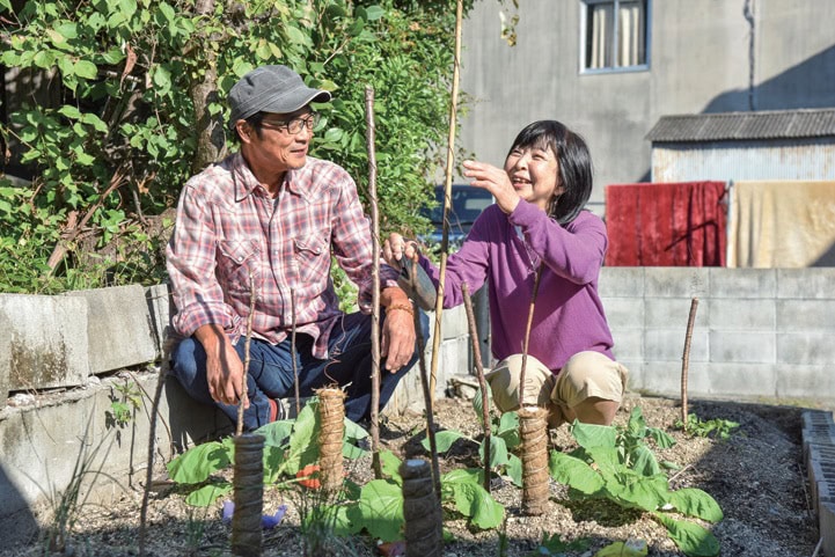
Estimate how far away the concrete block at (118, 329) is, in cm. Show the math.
Endpoints: (105, 287), (126, 367)
Physical span ≈ 27.3 cm
Span in pixels = sqrt((126 - 105)^2 + (367 - 287)^2) = 83 px
Focal length ≈ 930 px
Distance = focal length * physical span / span in pixels = 930 * 27.3 / 83 = 305.9 cm
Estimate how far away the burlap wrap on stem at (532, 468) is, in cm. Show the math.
Endpoints: (533, 407), (536, 516)
Physical span ≈ 29.8 cm
Span in pixels = sqrt((536 - 533)^2 + (516 - 407)^2) = 109 px
Distance = focal length * physical span / span in pixels = 930 * 29.8 / 109 = 254.3 cm
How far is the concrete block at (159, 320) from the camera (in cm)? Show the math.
Endpoints: (155, 284), (165, 356)
Physical span ≈ 25.4 cm
Span in pixels = sqrt((165 - 155)^2 + (356 - 284)^2) = 73 px
Distance = focal length * physical span / span in pixels = 930 * 25.4 / 73 = 323.6 cm
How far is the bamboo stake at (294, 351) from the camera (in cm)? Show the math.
Endpoints: (291, 289), (297, 414)
Physical span ≈ 38.0 cm
Span in pixels = sqrt((297 - 291)^2 + (414 - 289)^2) = 125 px
Distance = focal length * physical span / span in pixels = 930 * 38.0 / 125 = 282.7 cm
